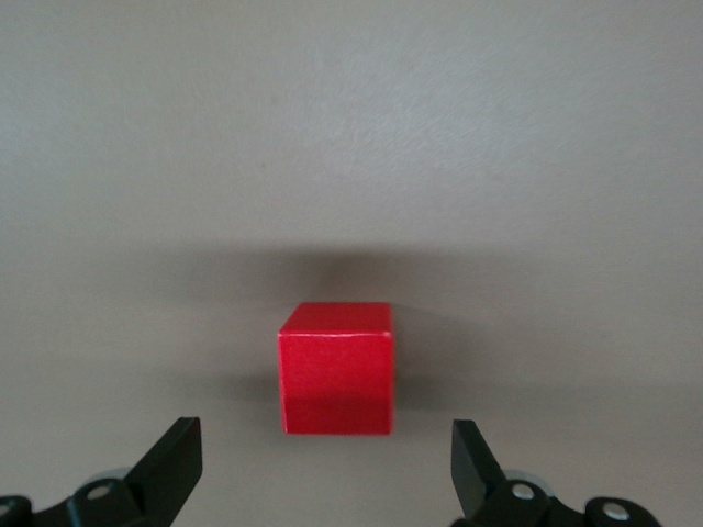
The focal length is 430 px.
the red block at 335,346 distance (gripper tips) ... 0.033 metres.
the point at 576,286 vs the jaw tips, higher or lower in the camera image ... Higher.
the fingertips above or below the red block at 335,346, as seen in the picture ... Below.
